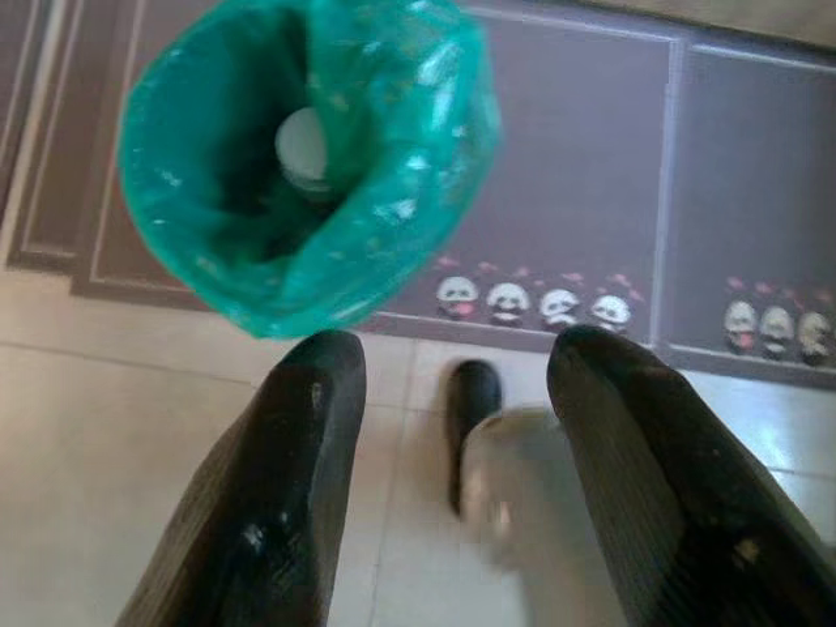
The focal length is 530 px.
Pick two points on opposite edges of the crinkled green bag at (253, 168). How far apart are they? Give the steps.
True span ≈ 27.7 cm
Edge pixels: (120, 168), (487, 168)
Span in pixels = 487 - 120 = 367 px
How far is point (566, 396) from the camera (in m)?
0.094
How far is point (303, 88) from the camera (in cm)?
49.4
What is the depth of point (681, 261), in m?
0.664
